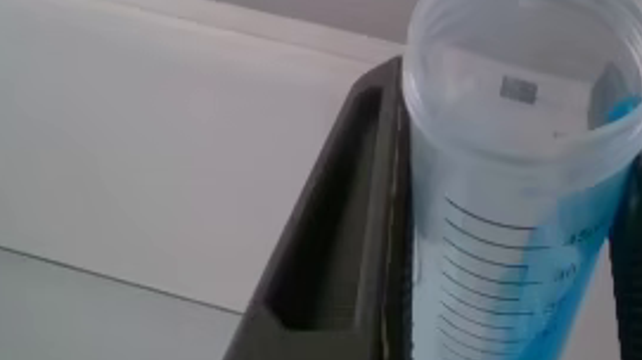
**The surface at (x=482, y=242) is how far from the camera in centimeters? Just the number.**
10.7

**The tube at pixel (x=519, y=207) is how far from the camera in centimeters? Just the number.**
9.9

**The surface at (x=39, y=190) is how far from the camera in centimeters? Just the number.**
106.4

